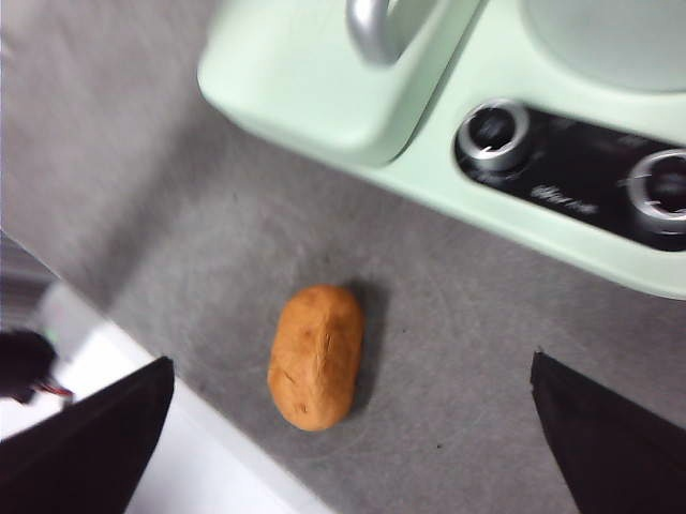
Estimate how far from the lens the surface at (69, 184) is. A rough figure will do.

That's 52 centimetres.

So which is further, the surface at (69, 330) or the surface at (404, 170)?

That's the surface at (69, 330).

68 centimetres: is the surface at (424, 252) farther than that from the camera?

no

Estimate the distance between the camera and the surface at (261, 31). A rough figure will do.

I'd estimate 32 centimetres.

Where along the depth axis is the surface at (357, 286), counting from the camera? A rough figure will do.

About 35 centimetres.

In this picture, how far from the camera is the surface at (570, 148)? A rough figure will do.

Its depth is about 25 centimetres.

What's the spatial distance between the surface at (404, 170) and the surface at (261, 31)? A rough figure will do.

Estimated: 14 centimetres.

